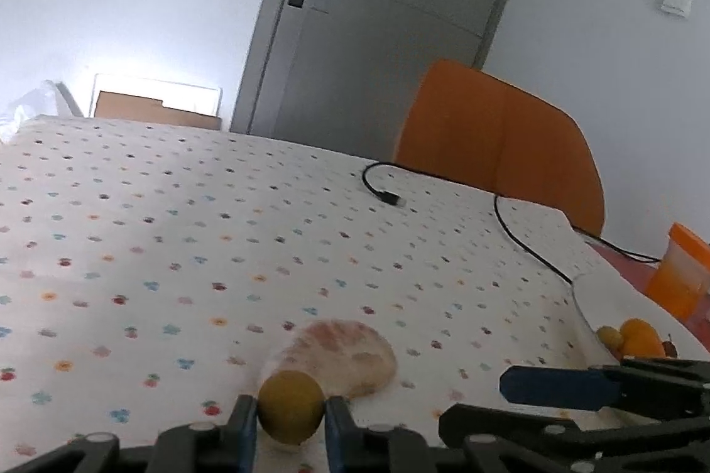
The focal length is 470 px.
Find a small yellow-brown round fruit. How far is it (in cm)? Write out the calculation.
Position in the image: (289, 399)
Endpoints: (284, 443), (295, 370)
Span in pixels = sqrt((295 - 284)^2 + (443 - 370)^2) = 74 px
Actual span ≈ 2.4 cm
Distance from the camera = focal length * actual span / span in pixels = 470 * 2.4 / 74 = 15.2 cm
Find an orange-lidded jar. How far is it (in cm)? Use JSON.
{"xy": [691, 266], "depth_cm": 42.5}
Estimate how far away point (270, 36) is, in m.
1.44
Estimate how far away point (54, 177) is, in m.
0.31
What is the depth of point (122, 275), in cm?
24.4
